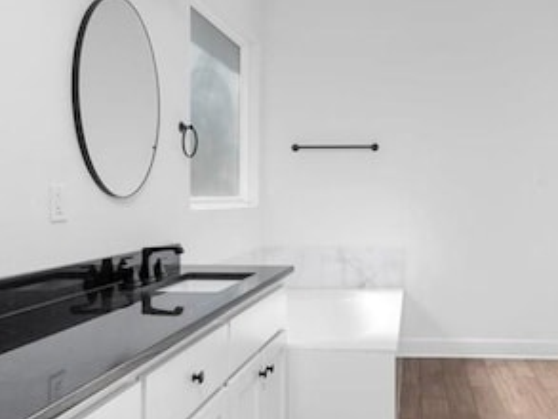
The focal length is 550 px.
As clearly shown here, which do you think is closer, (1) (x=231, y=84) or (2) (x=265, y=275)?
(2) (x=265, y=275)

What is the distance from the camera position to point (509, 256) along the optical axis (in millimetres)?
3742

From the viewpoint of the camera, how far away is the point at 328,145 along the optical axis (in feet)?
13.2

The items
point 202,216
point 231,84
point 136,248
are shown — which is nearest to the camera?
point 136,248

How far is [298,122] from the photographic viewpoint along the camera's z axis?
13.4 ft

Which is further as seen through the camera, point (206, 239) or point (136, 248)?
point (206, 239)

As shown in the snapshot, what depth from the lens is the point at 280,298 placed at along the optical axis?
2522 millimetres

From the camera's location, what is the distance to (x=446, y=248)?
12.7 ft

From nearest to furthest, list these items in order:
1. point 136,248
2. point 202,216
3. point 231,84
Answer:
point 136,248 → point 202,216 → point 231,84

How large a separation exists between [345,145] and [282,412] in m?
2.04

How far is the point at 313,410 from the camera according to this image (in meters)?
2.60

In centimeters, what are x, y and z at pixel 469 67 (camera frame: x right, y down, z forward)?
(137, -103, 377)

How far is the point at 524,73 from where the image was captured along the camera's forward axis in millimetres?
3669

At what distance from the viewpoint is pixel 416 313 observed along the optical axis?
391 centimetres

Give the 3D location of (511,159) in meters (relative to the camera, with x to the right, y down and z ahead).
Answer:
(1.67, -0.36, 3.72)

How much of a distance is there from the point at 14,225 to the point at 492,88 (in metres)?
3.15

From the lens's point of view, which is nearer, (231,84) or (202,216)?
(202,216)

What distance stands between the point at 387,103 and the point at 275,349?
7.24ft

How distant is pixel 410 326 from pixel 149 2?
2.72m

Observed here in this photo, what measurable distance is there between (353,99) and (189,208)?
5.59 feet

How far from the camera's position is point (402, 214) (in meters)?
3.93

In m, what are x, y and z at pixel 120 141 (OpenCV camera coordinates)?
(-0.56, -0.25, 2.19)

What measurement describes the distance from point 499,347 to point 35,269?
3107 millimetres
